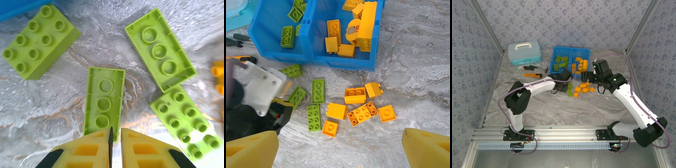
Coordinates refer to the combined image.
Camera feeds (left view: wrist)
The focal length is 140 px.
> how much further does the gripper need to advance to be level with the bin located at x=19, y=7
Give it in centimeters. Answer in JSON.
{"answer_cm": 5.4}
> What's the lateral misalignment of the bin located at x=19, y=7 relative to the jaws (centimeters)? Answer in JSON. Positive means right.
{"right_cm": -7.7}
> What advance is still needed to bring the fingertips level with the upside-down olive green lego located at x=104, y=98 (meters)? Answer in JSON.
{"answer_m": 0.032}
